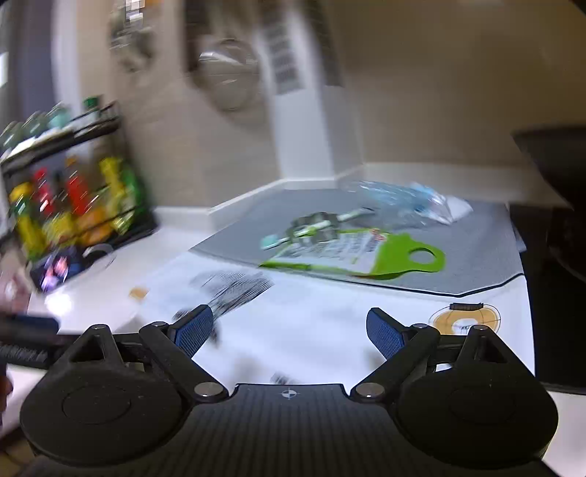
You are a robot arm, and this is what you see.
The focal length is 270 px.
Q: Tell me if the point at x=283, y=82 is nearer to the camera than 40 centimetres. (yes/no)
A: No.
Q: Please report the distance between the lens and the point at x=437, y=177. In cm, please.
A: ~56.2 centimetres.
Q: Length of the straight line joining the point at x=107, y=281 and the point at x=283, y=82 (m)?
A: ~0.577 metres.
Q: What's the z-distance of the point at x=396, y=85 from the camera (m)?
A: ~0.533 metres.
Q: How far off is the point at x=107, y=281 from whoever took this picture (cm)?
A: ~46.4 centimetres.
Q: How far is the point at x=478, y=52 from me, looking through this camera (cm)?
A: ~36.9 centimetres.
